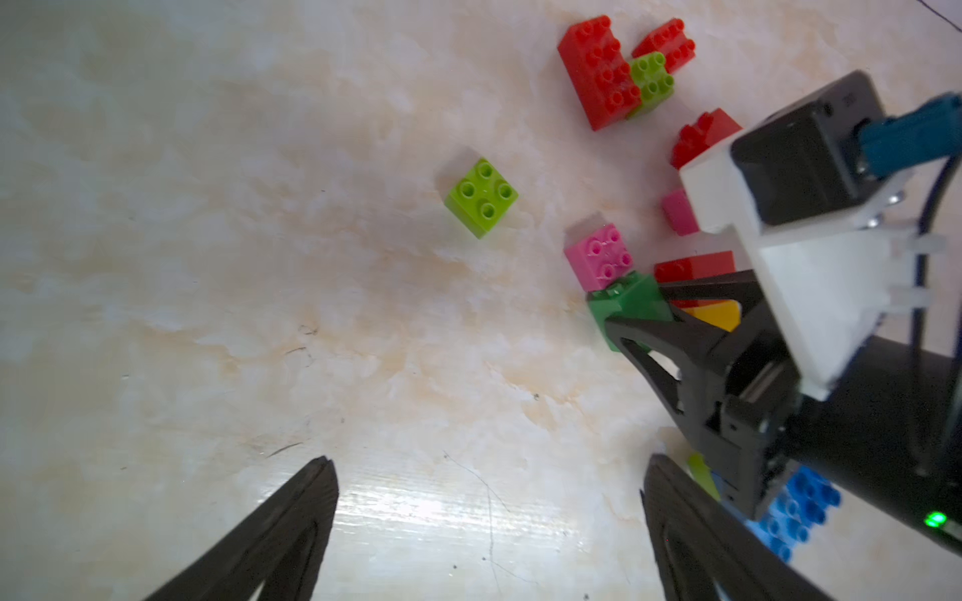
how far left right up down to get on the pink brick near (679, 213)
Right 14.2 cm, up 2.2 cm
how far left right up down to get on the blue brick near (797, 510)
Right 17.7 cm, down 10.3 cm
How far does the hand have to reach forward to get level with the blue brick near (797, 510)?
About 5.4 cm
Depth of the pink brick near (679, 213) from the viewer?
About 24.6 cm
